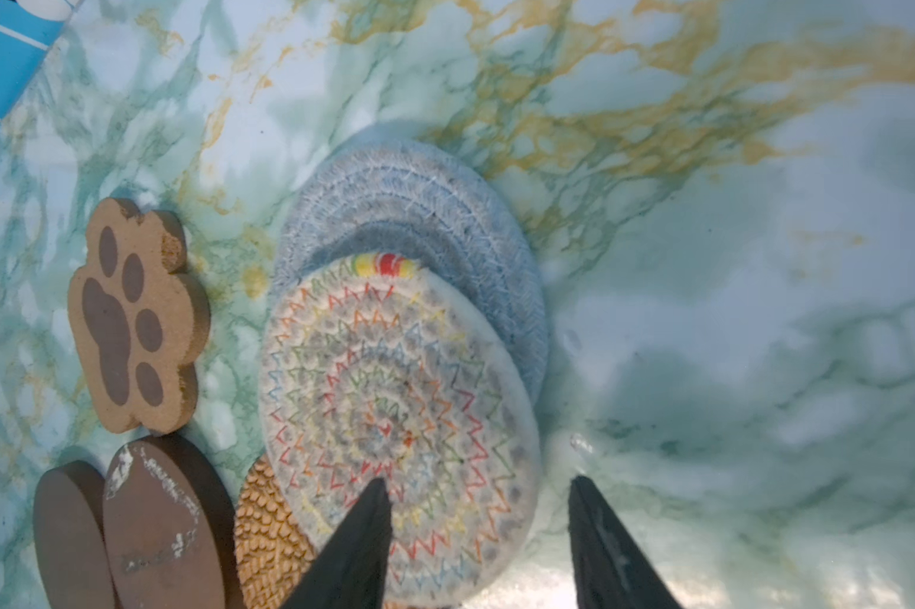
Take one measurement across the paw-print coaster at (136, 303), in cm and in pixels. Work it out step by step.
Actual size ~ 10.4 cm
Edges: (137, 425), (140, 213)
Size in pixels = sqrt((140 - 137)**2 + (425 - 213)**2) = 212 px
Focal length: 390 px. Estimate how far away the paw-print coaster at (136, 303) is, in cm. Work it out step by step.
Distance from the camera = focal length * actual size / size in pixels = 390 * 10.4 / 212 = 19.1 cm
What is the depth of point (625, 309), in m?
0.103
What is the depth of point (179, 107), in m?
0.183
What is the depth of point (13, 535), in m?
0.312
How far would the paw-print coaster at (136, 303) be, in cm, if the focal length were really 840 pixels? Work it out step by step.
Distance from the camera = focal length * actual size / size in pixels = 840 * 10.4 / 212 = 41.2 cm
